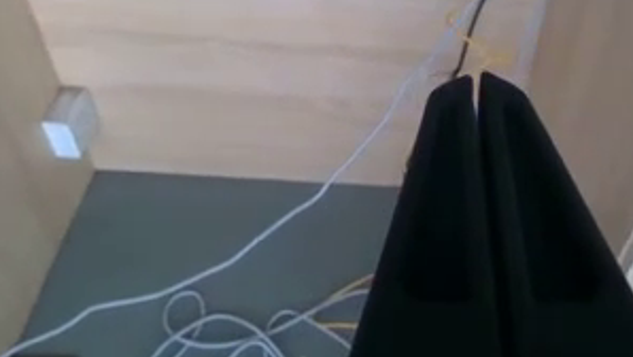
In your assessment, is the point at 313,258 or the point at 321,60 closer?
the point at 321,60

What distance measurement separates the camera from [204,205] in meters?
1.259

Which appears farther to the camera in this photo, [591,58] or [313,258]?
[313,258]

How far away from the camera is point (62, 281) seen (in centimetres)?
119.4

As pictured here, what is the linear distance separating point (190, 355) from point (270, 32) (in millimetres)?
489

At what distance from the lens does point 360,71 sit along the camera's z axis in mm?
1069

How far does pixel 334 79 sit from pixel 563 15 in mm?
389

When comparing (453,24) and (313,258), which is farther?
(313,258)

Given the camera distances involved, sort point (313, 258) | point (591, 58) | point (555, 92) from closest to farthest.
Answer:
point (591, 58)
point (555, 92)
point (313, 258)

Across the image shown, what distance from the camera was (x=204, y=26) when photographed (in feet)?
3.412

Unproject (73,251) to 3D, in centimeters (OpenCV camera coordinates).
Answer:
(-38.2, 11.4, 122.1)

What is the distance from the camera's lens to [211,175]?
1294 mm

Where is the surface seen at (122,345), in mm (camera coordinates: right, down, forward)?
(-281, 244, 1127)

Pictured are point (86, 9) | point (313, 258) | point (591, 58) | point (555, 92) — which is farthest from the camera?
point (313, 258)

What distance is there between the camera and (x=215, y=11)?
1016mm

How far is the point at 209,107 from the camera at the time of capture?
116.9 cm

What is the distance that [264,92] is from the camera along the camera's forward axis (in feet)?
3.699

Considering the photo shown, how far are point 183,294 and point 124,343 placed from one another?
4.17 inches

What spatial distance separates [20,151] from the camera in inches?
42.45

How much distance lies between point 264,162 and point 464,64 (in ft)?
1.345

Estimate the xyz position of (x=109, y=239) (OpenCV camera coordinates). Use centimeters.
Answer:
(-33.1, 9.6, 123.0)

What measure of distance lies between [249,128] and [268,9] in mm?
255

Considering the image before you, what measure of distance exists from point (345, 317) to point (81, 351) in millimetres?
387
